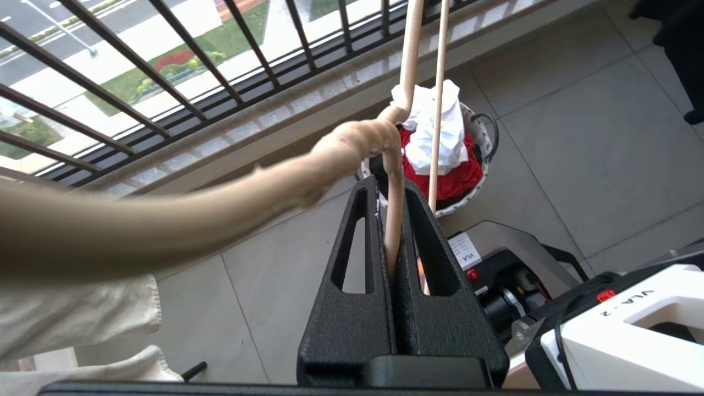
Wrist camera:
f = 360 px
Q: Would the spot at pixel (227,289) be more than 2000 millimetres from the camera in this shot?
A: No.
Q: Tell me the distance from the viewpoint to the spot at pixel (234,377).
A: 1098 millimetres.
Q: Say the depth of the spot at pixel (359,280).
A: 1129 millimetres.
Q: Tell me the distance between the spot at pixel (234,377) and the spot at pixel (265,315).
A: 209 millimetres.
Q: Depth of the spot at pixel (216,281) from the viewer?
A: 1124 millimetres.
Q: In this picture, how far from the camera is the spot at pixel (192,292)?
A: 1122 millimetres.
